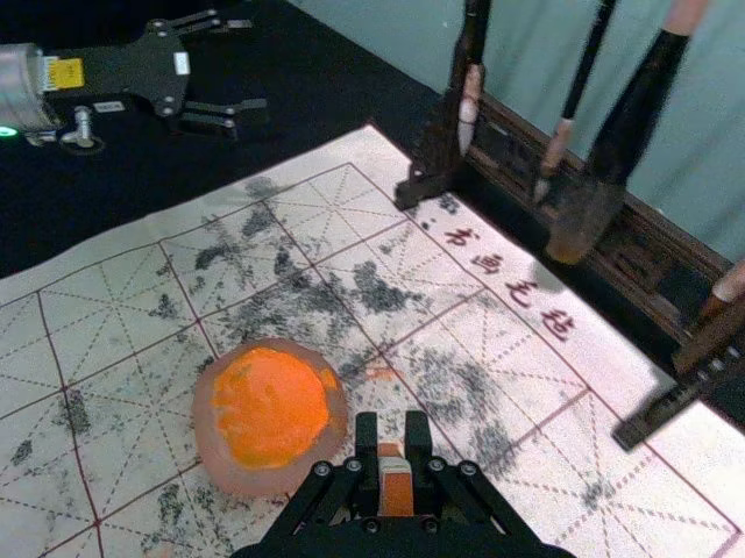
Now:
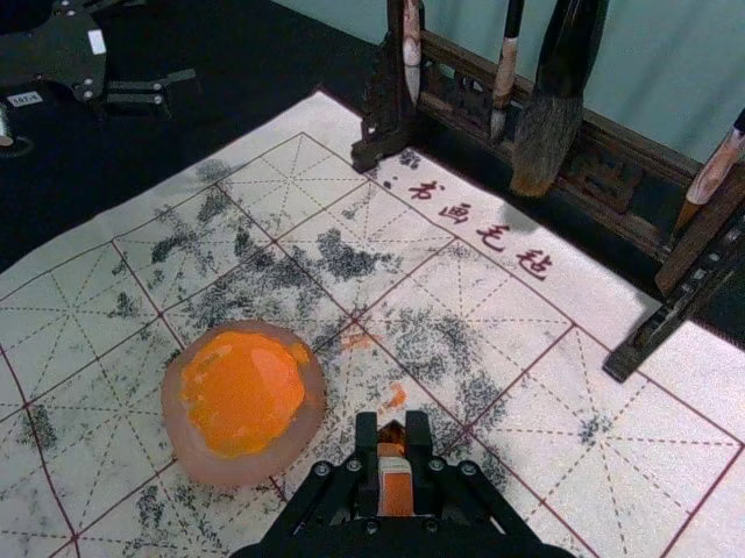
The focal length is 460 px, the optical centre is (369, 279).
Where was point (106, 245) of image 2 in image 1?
[153, 246]
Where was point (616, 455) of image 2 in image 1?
[616, 521]
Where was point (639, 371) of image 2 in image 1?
[647, 443]
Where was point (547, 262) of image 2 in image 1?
[570, 324]
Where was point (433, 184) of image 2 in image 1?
[469, 232]
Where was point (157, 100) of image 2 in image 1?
[228, 124]
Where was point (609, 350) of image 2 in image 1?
[620, 419]
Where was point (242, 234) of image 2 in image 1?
[283, 253]
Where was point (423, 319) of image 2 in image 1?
[446, 362]
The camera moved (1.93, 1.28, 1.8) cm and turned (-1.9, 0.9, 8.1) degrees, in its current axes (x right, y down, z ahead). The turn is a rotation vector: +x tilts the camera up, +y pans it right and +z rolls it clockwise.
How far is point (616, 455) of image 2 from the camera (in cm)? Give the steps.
In image 1: (616, 521)
Lens distortion: small
With the camera's turn undone = (616, 521) rotated by (1.9, -0.9, -8.1) degrees = (633, 464)
Disparity in x = 633 - 616 = 17 px
Pixels from centre = 633 - 369 = 264 px
Depth = (focal length * move right - pixels from centre * move ahead) / disparity = (460 * 1.93 - 264 * 1.8) / 17 = (887.8 - 475.2) / 17 = 412.6 / 17 = 24.3 cm
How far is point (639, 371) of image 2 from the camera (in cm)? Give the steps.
In image 1: (647, 443)
Lens distortion: small
With the camera's turn undone = (647, 443) rotated by (1.9, -0.9, -8.1) degrees = (653, 385)
Disparity in x = 653 - 639 = 14 px
Pixels from centre = 653 - 369 = 284 px
Depth = (focal length * move right - pixels from centre * move ahead) / disparity = (460 * 1.93 - 284 * 1.8) / 14 = (887.8 - 511.2) / 14 = 376.6 / 14 = 26.9 cm
